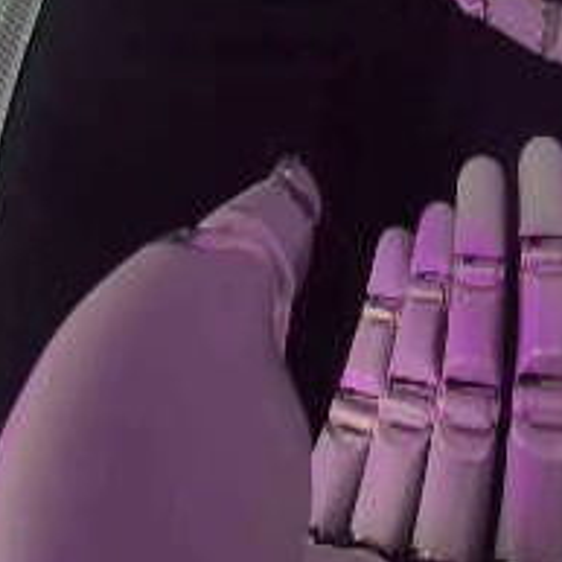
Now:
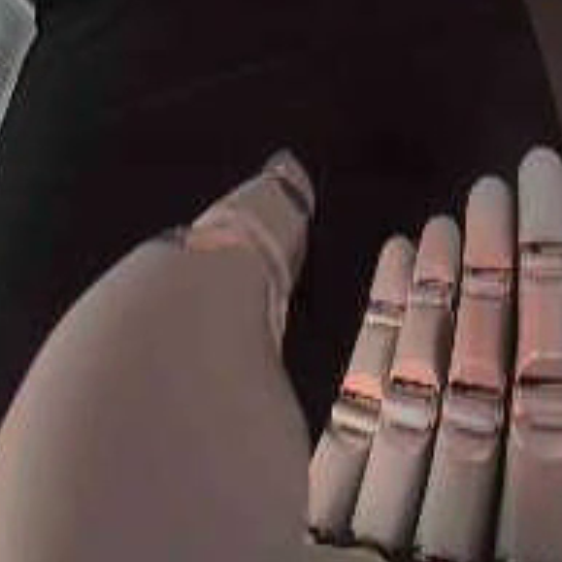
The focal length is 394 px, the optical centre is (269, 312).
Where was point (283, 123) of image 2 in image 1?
[328, 26]
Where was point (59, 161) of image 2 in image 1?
[96, 58]
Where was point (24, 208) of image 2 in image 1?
[59, 105]
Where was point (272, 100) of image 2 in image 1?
[317, 3]
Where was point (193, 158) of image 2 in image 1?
[235, 56]
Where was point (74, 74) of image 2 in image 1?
out of view
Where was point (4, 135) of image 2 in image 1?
[37, 35]
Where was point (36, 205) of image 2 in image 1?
[72, 102]
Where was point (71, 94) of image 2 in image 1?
out of view
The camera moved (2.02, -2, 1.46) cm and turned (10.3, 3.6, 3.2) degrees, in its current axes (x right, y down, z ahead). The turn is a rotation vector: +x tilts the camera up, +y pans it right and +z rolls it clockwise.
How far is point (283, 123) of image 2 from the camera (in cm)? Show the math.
Same point in image 1: (328, 26)
Lens distortion: too large to triangulate
Estimated depth ≈ 75.7 cm
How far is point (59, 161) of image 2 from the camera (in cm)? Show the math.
Same point in image 1: (96, 58)
Lens distortion: too large to triangulate
Estimated depth ≈ 100.2 cm
